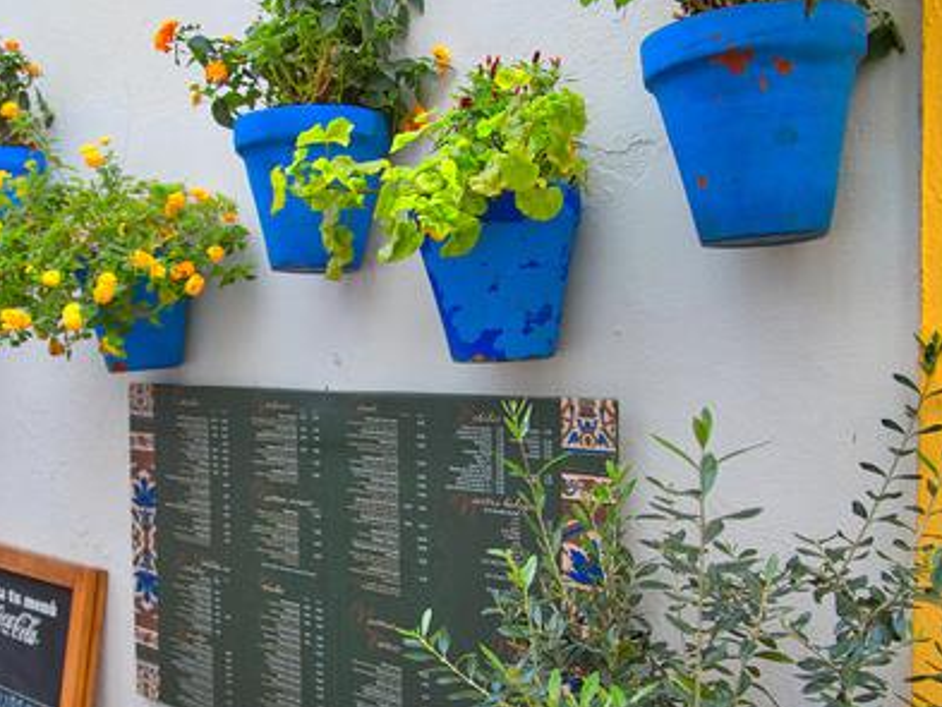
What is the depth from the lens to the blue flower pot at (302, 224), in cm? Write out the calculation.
Edge pixels: (311, 104), (311, 272)
Physical size across the view ≈ 25.3 cm
Size in the image = 272 - 104 = 168 px
Focal length ≈ 1070 px
Distance = focal length · physical size / size in the image = 1070 · 25.3 / 168 = 161.1 cm
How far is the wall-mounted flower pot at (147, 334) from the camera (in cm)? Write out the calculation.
Edge pixels: (104, 354), (186, 354)
Physical size across the view ≈ 15.6 cm
Size in the image = 186 - 104 = 82 px
Distance = focal length · physical size / size in the image = 1070 · 15.6 / 82 = 203.6 cm
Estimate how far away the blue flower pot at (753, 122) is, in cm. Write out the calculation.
Edge pixels: (753, 2), (753, 246)
Physical size across the view ≈ 25.7 cm
Size in the image = 246 - 2 = 244 px
Distance = focal length · physical size / size in the image = 1070 · 25.7 / 244 = 112.7 cm
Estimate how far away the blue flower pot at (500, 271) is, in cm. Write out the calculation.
Edge pixels: (506, 194), (505, 362)
Physical size across the view ≈ 22.0 cm
Size in the image = √((506 - 505)² + (362 - 194)²) = 168 px
Distance = focal length · physical size / size in the image = 1070 · 22.0 / 168 = 140.1 cm
